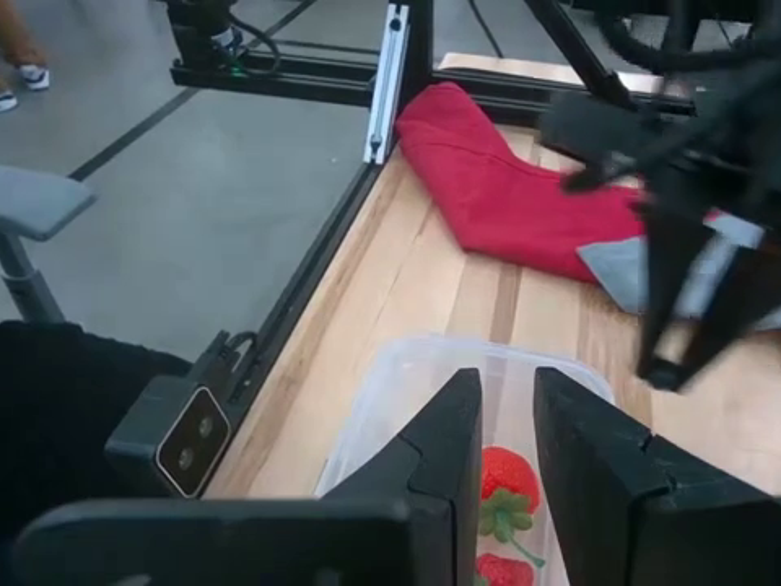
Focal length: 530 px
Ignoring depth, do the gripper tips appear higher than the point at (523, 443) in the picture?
yes
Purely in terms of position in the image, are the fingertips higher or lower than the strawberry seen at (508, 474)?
higher
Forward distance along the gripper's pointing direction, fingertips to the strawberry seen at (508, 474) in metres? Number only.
0.105
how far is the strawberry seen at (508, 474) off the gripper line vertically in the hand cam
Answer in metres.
down: 0.108
